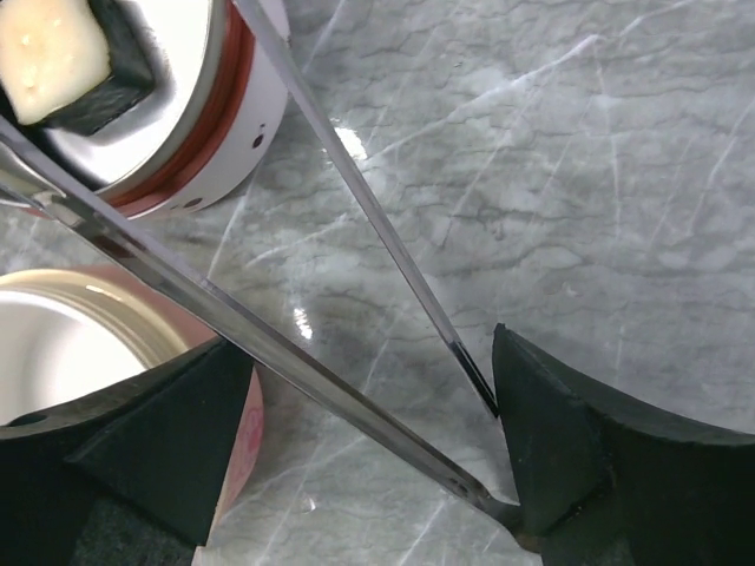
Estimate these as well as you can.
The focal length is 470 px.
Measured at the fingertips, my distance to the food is 133 mm.
